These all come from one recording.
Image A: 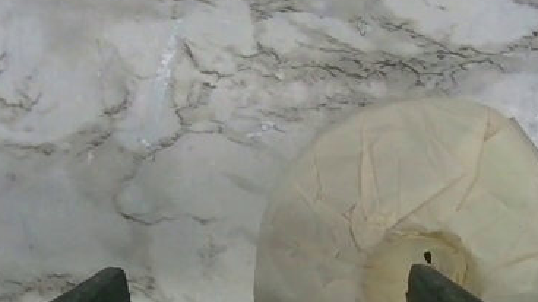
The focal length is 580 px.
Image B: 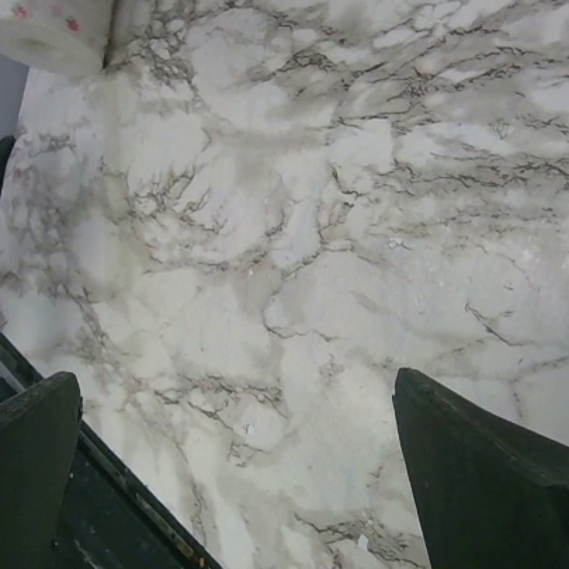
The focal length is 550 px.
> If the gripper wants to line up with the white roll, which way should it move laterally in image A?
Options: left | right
right
